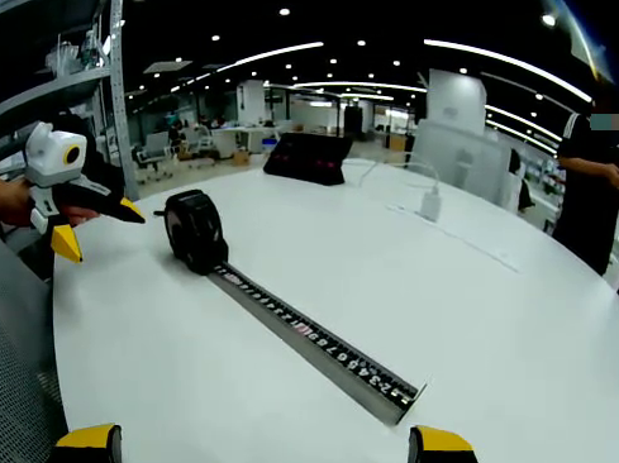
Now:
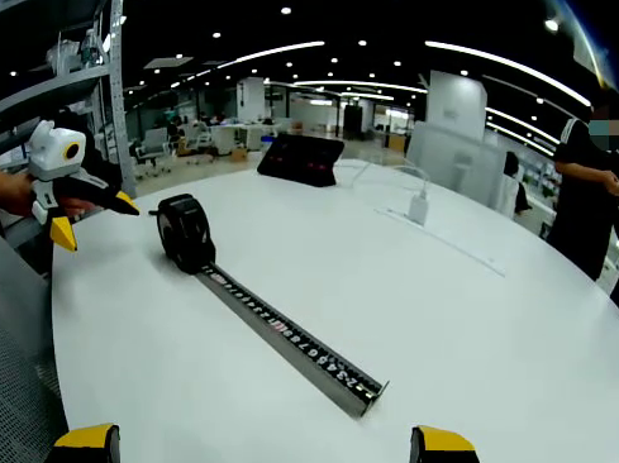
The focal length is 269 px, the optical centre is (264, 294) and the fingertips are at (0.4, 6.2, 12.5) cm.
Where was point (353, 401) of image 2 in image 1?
[387, 407]
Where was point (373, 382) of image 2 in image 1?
[408, 387]
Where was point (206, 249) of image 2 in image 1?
[219, 248]
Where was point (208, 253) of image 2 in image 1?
[220, 252]
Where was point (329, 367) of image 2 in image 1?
[361, 372]
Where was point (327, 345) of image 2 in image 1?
[357, 349]
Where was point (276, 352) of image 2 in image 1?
[299, 355]
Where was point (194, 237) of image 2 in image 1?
[206, 234]
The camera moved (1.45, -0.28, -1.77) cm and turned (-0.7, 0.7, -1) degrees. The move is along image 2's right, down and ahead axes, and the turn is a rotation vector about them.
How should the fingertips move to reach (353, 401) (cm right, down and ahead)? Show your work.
Match in image 1: (387, 407)
Lens distortion: too large to triangulate
Depth by eye ≈ 17.3 cm
Right of the camera ≈ 6.3 cm
Down from the camera ≈ 7.6 cm
Offset = (right, down, depth) − fingertips = (6.3, 7.6, 17.3) − (0.4, 6.2, 12.5) = (5.9, 1.4, 4.8) cm
Between the fingers? no
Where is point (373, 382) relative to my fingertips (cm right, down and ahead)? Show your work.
Match in image 1: (408, 387)
Lens distortion: too large to triangulate
Depth by eye ≈ 17.8 cm
Right of the camera ≈ 8.0 cm
Down from the camera ≈ 6.4 cm
Offset = (right, down, depth) − fingertips = (8.0, 6.4, 17.8) − (0.4, 6.2, 12.5) = (7.6, 0.2, 5.3) cm
Between the fingers? no
